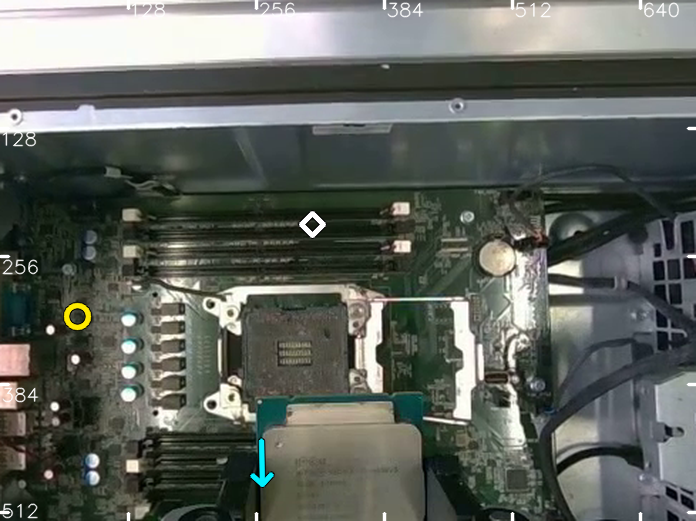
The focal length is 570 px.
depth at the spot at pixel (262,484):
15 centimeters
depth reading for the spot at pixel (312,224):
32 centimeters
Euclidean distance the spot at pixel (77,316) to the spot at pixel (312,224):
14 centimeters
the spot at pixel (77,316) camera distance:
31 centimeters
